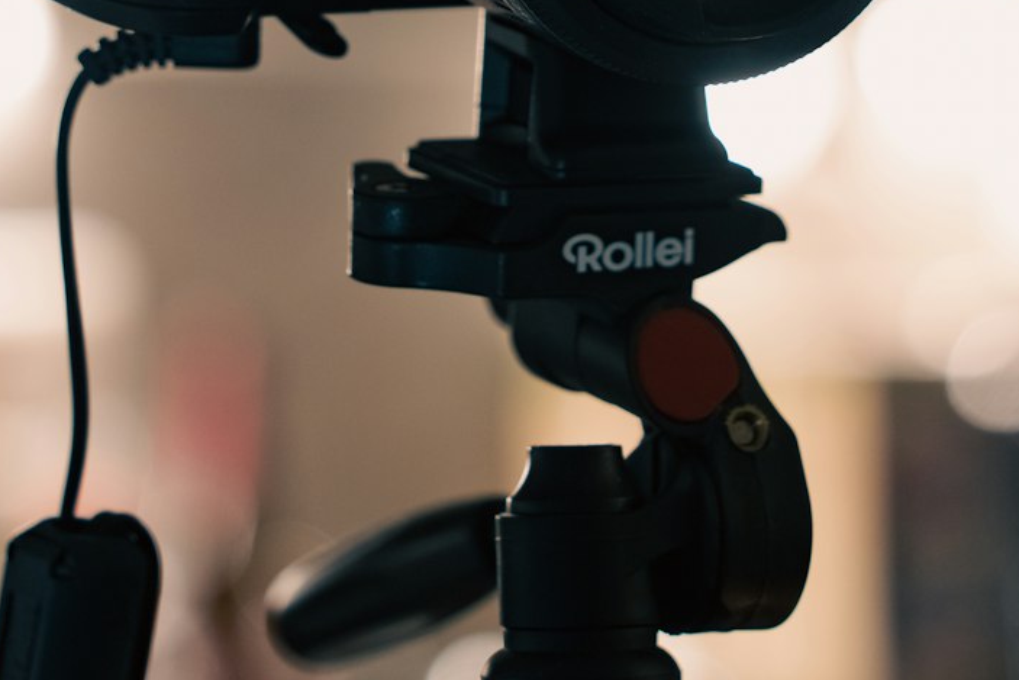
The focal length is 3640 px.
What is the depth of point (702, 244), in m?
0.476
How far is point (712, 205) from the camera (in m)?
0.477
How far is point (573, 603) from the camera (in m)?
0.464
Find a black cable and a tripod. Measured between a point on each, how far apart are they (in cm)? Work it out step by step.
Black cable: at (70, 296), depth ≈ 49.6 cm
Tripod: at (589, 545), depth ≈ 46.5 cm
Gap across the image ≈ 7.6 cm
Depth gap = 49.6 - 46.5 = 3.1 cm
Straight-line distance = √(gap across the image² + depth gap²) = √(7.6² + 3.1²) = 8.2 cm
